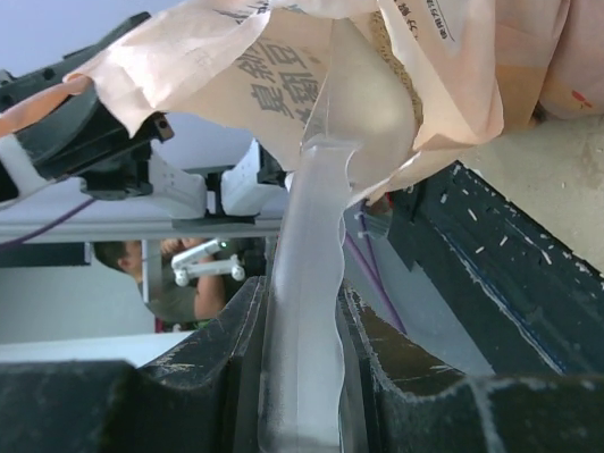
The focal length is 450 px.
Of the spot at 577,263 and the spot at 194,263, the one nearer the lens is the spot at 577,263.
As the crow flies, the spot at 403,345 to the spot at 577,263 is 21.3cm.
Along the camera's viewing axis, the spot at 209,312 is 177.0cm out.
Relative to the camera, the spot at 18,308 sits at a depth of 292.7cm.
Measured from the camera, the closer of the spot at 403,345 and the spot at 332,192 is the spot at 403,345.
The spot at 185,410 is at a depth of 4.8cm.
